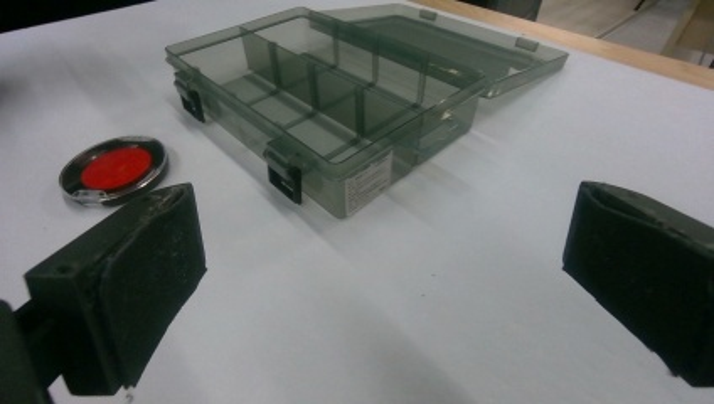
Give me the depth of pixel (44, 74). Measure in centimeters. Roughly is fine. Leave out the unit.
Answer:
34
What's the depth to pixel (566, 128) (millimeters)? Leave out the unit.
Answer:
259
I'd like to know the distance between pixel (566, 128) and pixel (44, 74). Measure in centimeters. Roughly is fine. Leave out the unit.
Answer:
45
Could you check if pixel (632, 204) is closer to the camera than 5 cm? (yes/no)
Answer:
no
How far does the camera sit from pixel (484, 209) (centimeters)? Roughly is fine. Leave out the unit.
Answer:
20
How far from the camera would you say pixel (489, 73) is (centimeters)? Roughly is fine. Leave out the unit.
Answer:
32
